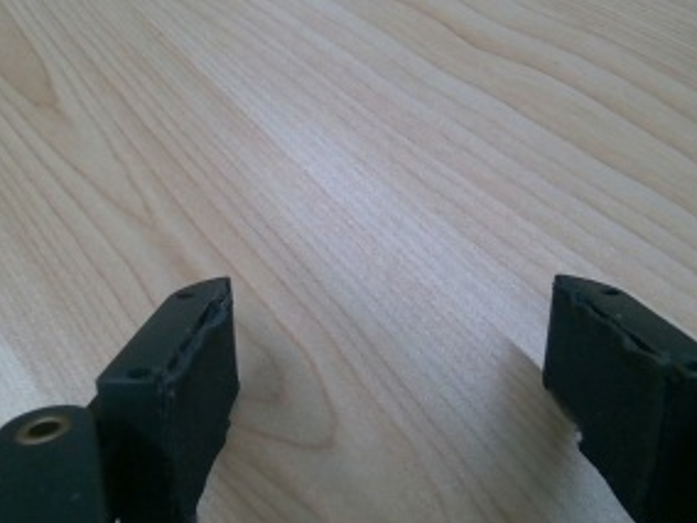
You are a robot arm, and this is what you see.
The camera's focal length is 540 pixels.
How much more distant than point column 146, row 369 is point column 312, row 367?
43 mm
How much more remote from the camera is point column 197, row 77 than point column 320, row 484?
57 mm
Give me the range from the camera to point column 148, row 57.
157 mm
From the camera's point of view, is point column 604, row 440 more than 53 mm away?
yes
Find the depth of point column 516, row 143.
139 mm
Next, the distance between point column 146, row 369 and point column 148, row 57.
123 mm
